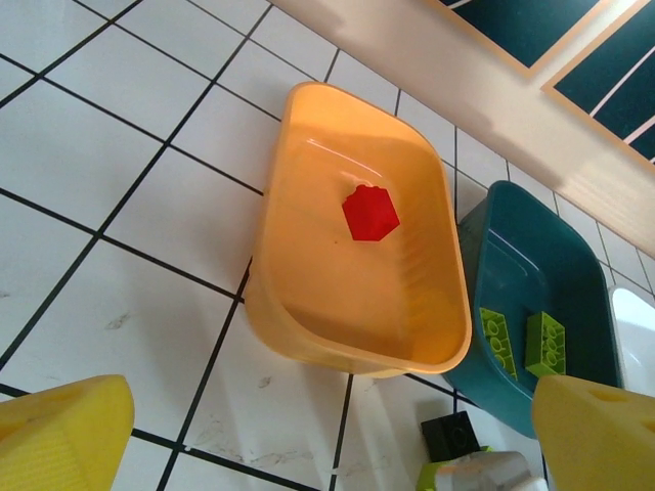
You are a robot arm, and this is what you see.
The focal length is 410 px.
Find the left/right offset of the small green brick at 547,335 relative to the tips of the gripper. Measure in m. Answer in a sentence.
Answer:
The lateral move that lines the hand up with the small green brick at 547,335 is 0.219 m to the right.
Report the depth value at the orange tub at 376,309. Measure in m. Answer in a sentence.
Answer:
Relative to the camera, the orange tub sits at a depth of 0.338 m.
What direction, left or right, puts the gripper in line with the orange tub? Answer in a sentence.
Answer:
To bring the tool in line with the orange tub, nudge it right.
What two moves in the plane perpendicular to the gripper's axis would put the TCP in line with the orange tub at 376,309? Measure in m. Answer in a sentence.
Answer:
Move the gripper 0.039 m to the right and 0.124 m down.
